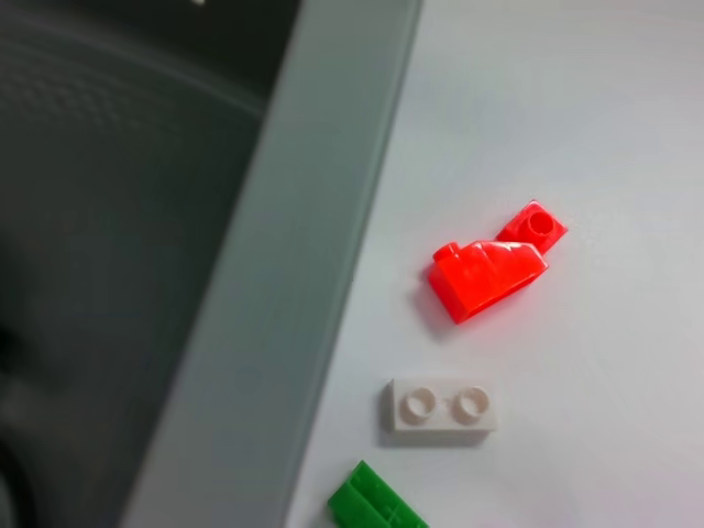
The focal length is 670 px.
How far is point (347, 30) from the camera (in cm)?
6.3
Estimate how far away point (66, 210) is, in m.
0.217
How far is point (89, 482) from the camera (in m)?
0.191
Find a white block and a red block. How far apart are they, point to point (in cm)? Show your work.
White block: pixel (440, 409), depth ≈ 20.0 cm
Red block: pixel (484, 275), depth ≈ 21.2 cm
Difference across the image ≈ 4.3 cm
Depth difference = 21.2 − 20.0 = 1.2 cm
Distance = √(difference across the image² + depth difference²) = √(4.3² + 1.2²) = 4.5 cm
